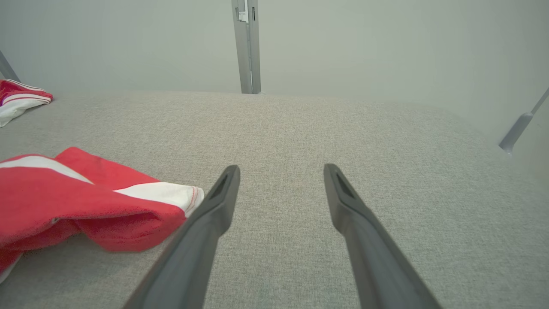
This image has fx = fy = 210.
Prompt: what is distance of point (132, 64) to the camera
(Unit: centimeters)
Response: Maybe 69.1 cm.

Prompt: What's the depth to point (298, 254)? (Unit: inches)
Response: It's 7.1 in away.

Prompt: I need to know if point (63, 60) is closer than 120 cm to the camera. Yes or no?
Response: yes

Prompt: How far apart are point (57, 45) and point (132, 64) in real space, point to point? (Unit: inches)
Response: I get 10.6 in.

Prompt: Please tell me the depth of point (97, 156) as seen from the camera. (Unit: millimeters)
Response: Maybe 244 mm.

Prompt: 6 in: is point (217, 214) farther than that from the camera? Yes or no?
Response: no

